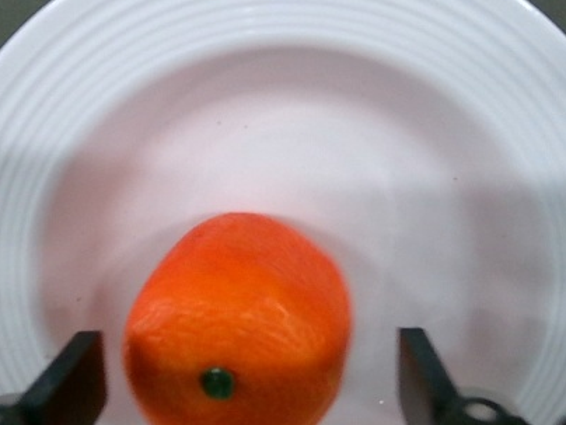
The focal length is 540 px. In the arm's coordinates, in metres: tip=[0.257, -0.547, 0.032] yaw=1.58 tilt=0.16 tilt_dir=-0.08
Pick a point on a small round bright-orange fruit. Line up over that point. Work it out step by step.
Small round bright-orange fruit: pixel (240, 349)
Going straight down, the gripper lands at: (253, 368)
Offset right in the image ≈ -0.001 m
Offset up in the image ≈ 0.022 m
Image right, in the arm's axes = (cos(yaw), sin(yaw)) = (cos(1.58), sin(1.58)) = (-0.009, 1.000)
Image up, in the arm's axes = (-sin(yaw), cos(yaw)) = (-1.000, -0.009)
Move = offset right × image right + offset up × image up = -0.001 × (-0.009, 1.000) + 0.022 × (-1.000, -0.009) = (-0.022, -0.001) m
Goal = tip + move = (0.257, -0.547) + (-0.022, -0.001) = (0.235, -0.548) m
Length of the move = √((-0.022)² + (-0.001)²) = 0.022 m
Lined up already (within 0.02 m)? 0.022 ≥ 0.02, so no
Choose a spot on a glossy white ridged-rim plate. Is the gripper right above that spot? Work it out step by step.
Glossy white ridged-rim plate: pixel (45, 103)
Going straight down, the gripper lands at: (253, 368)
Offset right in the image ≈ -0.057 m
Offset up in the image ≈ 0.081 m
Image right, in the arm's axes = (cos(yaw), sin(yaw)) = (cos(1.58), sin(1.58)) = (-0.009, 1.000)
Image up, in the arm's axes = (-sin(yaw), cos(yaw)) = (-1.000, -0.009)
Move = offset right × image right + offset up × image up = -0.057 × (-0.009, 1.000) + 0.081 × (-1.000, -0.009) = (-0.080, -0.058) m
Goal = tip + move = (0.257, -0.547) + (-0.080, -0.058) = (0.177, -0.605) m
Length of the move = √((-0.080)² + (-0.058)²) = 0.099 m
Lined up (within 0.02 m)? 0.099 ≥ 0.02, so no
